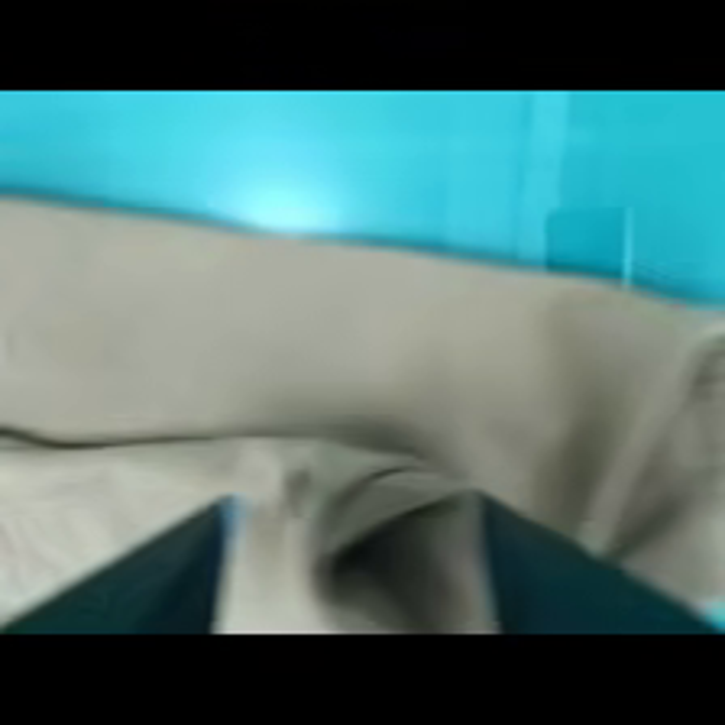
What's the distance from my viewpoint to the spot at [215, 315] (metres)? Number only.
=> 0.249
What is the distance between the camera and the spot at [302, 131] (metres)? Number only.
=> 0.231
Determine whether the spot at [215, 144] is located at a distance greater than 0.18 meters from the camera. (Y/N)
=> Y
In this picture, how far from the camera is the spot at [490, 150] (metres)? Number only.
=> 0.218
